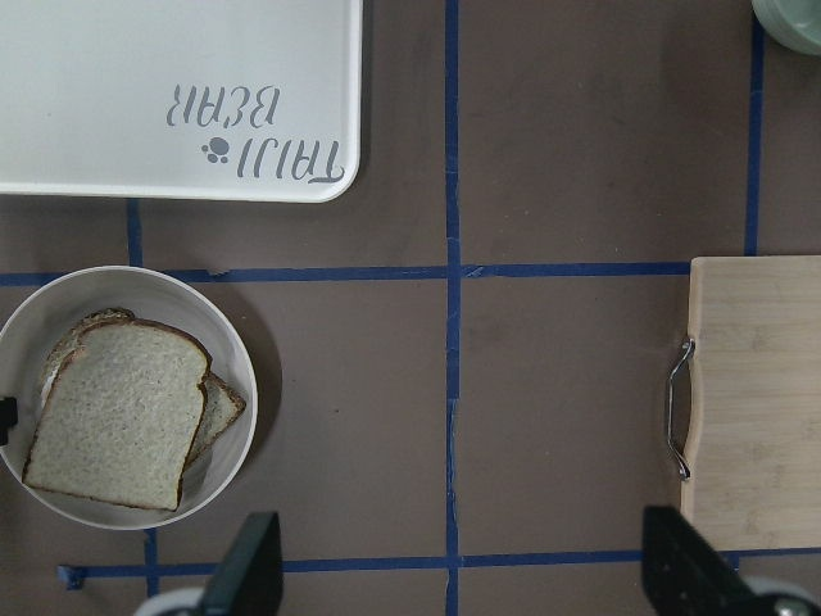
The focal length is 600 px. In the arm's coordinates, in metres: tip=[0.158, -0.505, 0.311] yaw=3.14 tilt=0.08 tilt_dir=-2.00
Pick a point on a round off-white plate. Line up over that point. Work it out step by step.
Round off-white plate: pixel (155, 295)
Spot straight below the gripper: (416, 366)
Error right in the picture ≈ -0.196 m
Error up in the picture ≈ 0.062 m
Picture right, in the arm's axes = (cos(yaw), sin(yaw)) = (cos(3.14), sin(3.14)) = (-1.000, 0.002)
Picture up, in the arm's axes = (-sin(yaw), cos(yaw)) = (-0.002, -1.000)
Move = error right * picture right + error up * picture up = -0.196 * (-1.000, 0.002) + 0.062 * (-0.002, -1.000) = (0.196, -0.062) m
New position = tip + move = (0.158, -0.505) + (0.196, -0.062) = (0.354, -0.567) m
Distance to move = sqrt(0.196^2 + (-0.062)^2) = 0.206 m
Lined up before the move (within 0.02 m)? 0.206 >= 0.02, so no
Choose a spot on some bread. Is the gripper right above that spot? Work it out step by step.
Bread: pixel (123, 407)
Spot straight below the gripper: (416, 366)
Error right in the picture ≈ -0.210 m
Error up in the picture ≈ -0.017 m
Picture right, in the arm's axes = (cos(yaw), sin(yaw)) = (cos(3.14), sin(3.14)) = (-1.000, 0.002)
Picture up, in the arm's axes = (-sin(yaw), cos(yaw)) = (-0.002, -1.000)
Move = error right * picture right + error up * picture up = -0.210 * (-1.000, 0.002) + (-0.017) * (-0.002, -1.000) = (0.210, 0.017) m
New position = tip + move = (0.158, -0.505) + (0.210, 0.017) = (0.368, -0.488) m
Distance to move = sqrt(0.210^2 + 0.017^2) = 0.211 m
Lined up (within 0.02 m)? 0.211 >= 0.02, so no
